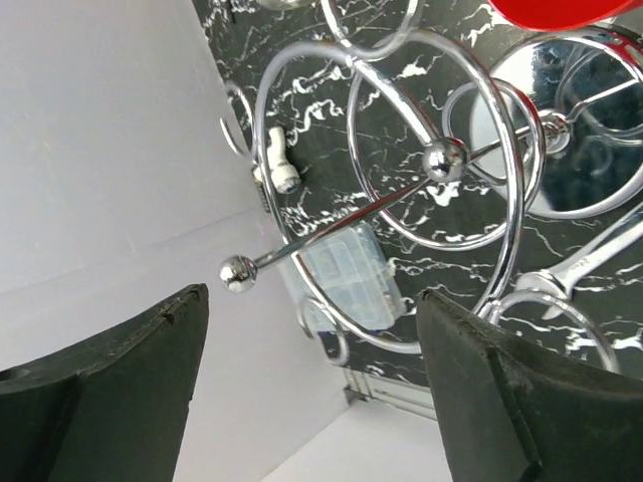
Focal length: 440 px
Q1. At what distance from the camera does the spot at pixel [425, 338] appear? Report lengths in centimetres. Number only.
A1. 14.0

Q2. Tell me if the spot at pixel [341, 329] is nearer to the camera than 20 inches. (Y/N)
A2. N

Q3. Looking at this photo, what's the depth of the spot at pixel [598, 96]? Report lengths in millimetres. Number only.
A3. 316

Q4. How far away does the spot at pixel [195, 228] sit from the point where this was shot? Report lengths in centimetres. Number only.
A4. 65.8

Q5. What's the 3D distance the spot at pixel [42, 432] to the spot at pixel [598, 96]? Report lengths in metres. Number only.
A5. 0.376

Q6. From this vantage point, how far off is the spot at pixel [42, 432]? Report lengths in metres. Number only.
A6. 0.060

